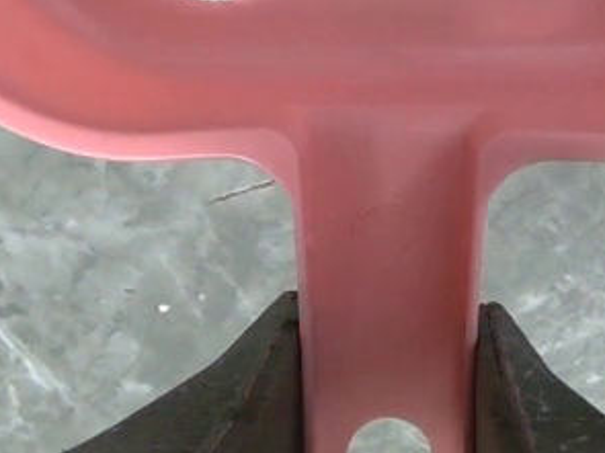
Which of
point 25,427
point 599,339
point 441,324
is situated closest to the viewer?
point 441,324

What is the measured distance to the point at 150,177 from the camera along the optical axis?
20.6 centimetres

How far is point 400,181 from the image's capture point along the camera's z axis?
0.120 meters

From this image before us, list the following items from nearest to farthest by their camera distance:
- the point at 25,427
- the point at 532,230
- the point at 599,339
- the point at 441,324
the point at 441,324 < the point at 532,230 < the point at 599,339 < the point at 25,427

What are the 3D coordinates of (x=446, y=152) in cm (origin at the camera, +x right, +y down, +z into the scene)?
(2.0, -1.0, 11.9)

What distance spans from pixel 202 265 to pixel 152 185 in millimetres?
26

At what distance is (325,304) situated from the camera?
125 mm

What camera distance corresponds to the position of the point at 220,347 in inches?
9.55

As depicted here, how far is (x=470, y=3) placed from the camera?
0.132 metres

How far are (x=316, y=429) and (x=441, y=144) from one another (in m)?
0.045

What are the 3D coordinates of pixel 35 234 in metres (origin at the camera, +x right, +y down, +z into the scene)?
(-0.062, 0.002, 0.221)

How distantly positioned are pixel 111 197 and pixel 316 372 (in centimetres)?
9.8

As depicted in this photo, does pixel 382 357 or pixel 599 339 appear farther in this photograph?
pixel 599 339

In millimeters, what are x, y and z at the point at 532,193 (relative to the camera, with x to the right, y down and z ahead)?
(53, -8, 199)

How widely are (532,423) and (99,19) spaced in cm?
8.9

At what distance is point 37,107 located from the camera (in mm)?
120

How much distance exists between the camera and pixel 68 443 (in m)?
0.277

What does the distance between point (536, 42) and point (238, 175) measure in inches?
3.49

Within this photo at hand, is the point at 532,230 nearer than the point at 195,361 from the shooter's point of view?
Yes

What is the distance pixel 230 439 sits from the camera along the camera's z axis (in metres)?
0.088

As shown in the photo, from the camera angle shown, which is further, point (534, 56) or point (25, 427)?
point (25, 427)

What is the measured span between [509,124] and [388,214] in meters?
0.021

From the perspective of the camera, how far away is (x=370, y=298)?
125 mm
